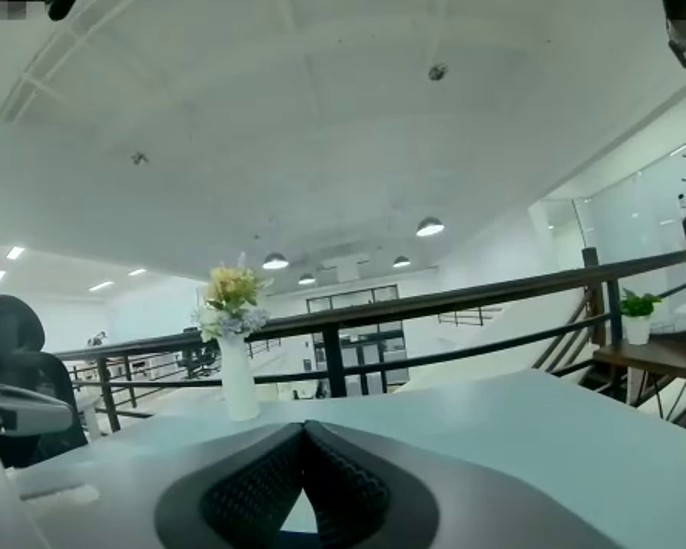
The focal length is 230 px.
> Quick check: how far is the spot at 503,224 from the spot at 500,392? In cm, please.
441
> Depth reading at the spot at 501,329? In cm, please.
214
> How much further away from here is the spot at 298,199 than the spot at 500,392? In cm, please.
410
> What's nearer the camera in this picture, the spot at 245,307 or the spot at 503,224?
spot at 245,307
